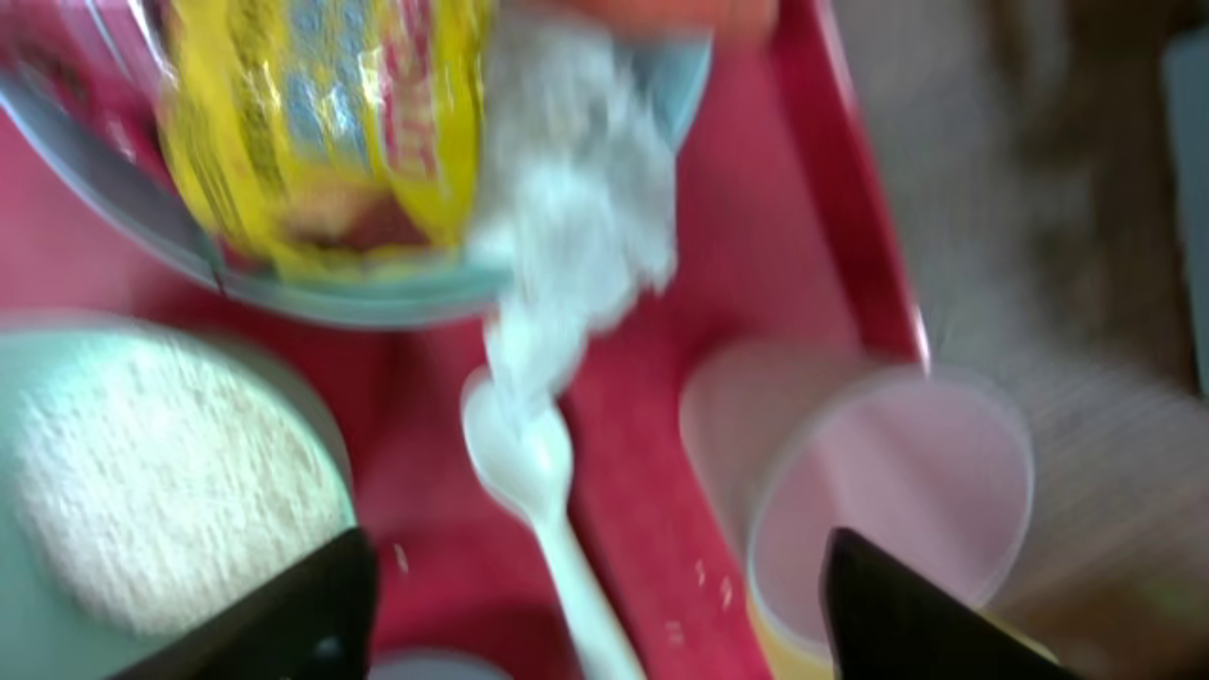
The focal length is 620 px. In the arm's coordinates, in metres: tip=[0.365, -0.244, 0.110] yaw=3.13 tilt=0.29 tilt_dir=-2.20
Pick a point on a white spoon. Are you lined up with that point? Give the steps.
White spoon: pixel (522, 459)
Where the gripper would land: (558, 412)
Gap right in the picture ≈ -0.009 m
Gap up in the picture ≈ -0.028 m
Picture right, in the arm's axes = (cos(yaw), sin(yaw)) = (cos(3.13), sin(3.13)) = (-1.000, 0.012)
Picture up, in the arm's axes = (-sin(yaw), cos(yaw)) = (-0.012, -1.000)
Move = gap right × picture right + gap up × picture up = -0.009 × (-1.000, 0.012) + (-0.028) × (-0.012, -1.000) = (0.009, 0.028) m
Target = tip + move = (0.365, -0.244) + (0.009, 0.028) = (0.374, -0.216) m
Length of the move = √(0.009² + 0.028²) = 0.029 m
Lined up (within 0.02 m)? 0.029 ≥ 0.02, so no
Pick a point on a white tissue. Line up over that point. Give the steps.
White tissue: pixel (577, 186)
Where the gripper would land: (558, 412)
Gap right in the picture ≈ 0.003 m
Gap up in the picture ≈ 0.058 m
Picture right, in the arm's axes = (cos(yaw), sin(yaw)) = (cos(3.13), sin(3.13)) = (-1.000, 0.012)
Picture up, in the arm's axes = (-sin(yaw), cos(yaw)) = (-0.012, -1.000)
Move = gap right × picture right + gap up × picture up = 0.003 × (-1.000, 0.012) + 0.058 × (-0.012, -1.000) = (-0.004, -0.058) m
Target = tip + move = (0.365, -0.244) + (-0.004, -0.058) = (0.361, -0.302) m
Length of the move = √((-0.004)² + (-0.058)²) = 0.058 m
Lined up to begin with (within 0.02 m)? 0.058 ≥ 0.02, so no
